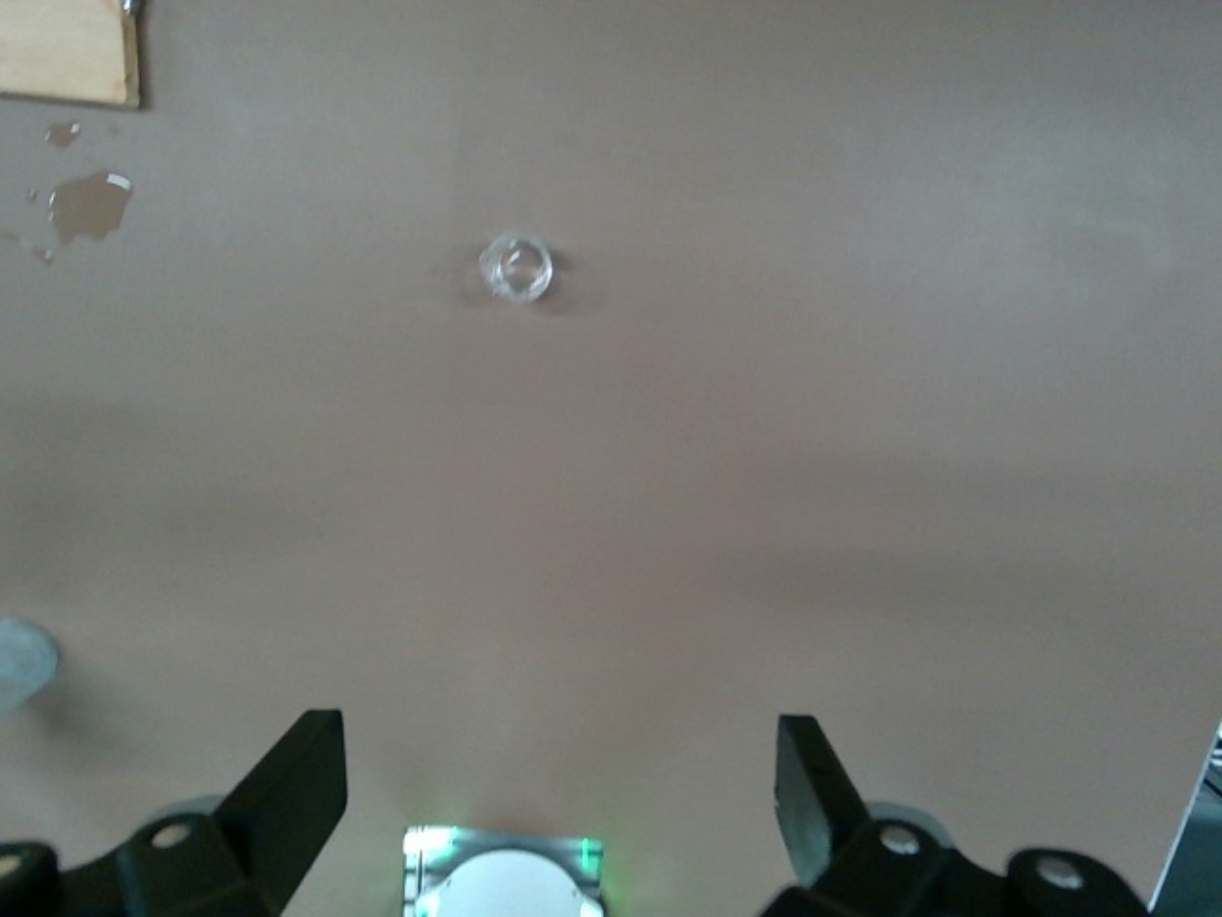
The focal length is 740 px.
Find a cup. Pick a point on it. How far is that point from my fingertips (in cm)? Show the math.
Where the fingertips would meet: at (567, 731), depth ~ 16.4 cm
Cup: at (518, 266), depth ~ 58.9 cm
Forward = object depth - fingertip depth = 58.9 - 16.4 = 42.5 cm
Right of the fingertips ~ -6.7 cm
Down from the fingertips ~ -21.5 cm
Straight-line distance = sqrt(forward**2 + right**2 + down**2) = sqrt(42.5**2 + (-6.7)**2 + (-21.5)**2) = 48.1 cm
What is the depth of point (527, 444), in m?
0.628
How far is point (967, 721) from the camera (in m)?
0.707
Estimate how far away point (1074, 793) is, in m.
0.732
